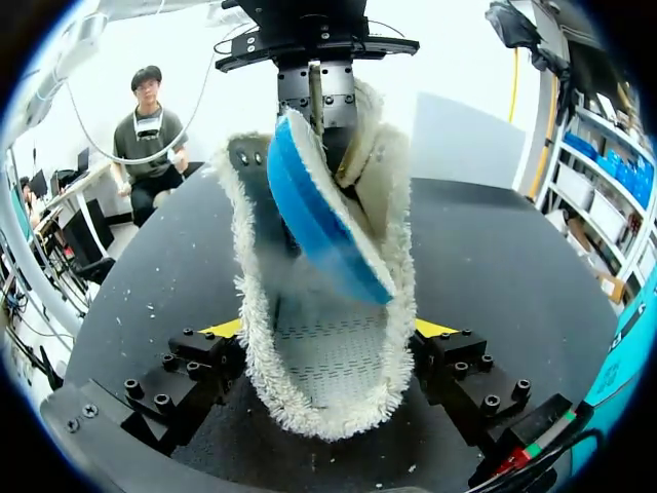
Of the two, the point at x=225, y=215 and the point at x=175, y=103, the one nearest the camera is the point at x=225, y=215.
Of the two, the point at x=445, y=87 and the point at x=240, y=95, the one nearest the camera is the point at x=445, y=87.
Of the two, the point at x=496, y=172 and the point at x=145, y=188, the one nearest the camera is the point at x=496, y=172.
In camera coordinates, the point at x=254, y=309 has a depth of 8 centimetres.
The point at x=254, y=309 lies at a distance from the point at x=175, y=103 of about 179 centimetres.
